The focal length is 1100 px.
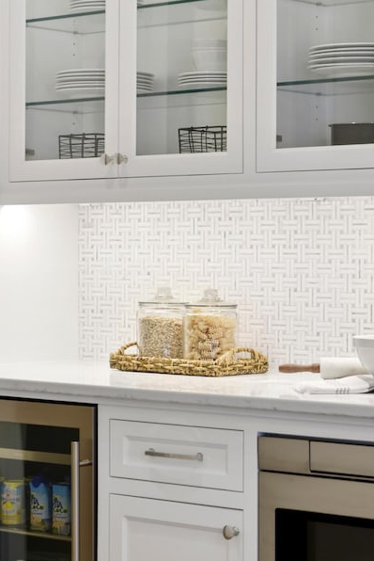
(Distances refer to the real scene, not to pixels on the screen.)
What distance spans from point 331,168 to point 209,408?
25.3 inches

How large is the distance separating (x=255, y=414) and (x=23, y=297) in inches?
43.4

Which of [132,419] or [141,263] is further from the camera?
[141,263]

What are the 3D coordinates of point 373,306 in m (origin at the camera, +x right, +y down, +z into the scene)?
(0.50, 0.07, 2.95)

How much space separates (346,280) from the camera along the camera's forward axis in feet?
9.82

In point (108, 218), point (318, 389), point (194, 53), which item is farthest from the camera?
point (108, 218)

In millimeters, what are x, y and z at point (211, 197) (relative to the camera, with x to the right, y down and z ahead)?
(64, -214, 2831)

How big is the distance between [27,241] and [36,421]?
0.68 meters

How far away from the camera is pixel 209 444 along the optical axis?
2.56m

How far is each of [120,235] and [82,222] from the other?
0.53 ft

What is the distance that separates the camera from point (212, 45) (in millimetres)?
2860

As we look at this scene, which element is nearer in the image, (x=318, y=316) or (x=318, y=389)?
(x=318, y=389)

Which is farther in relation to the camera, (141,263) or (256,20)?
(141,263)

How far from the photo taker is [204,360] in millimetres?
3041

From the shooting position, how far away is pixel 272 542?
2.45 m

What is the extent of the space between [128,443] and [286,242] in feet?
2.53

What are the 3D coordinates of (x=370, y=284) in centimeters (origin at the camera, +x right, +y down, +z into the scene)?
(49, 1, 296)

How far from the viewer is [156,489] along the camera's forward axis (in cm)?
264

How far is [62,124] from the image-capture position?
10.3ft

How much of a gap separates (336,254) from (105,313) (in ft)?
2.71

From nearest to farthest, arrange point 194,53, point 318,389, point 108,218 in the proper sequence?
point 318,389 → point 194,53 → point 108,218

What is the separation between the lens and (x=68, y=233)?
3.49m

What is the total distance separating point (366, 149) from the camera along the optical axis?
259cm
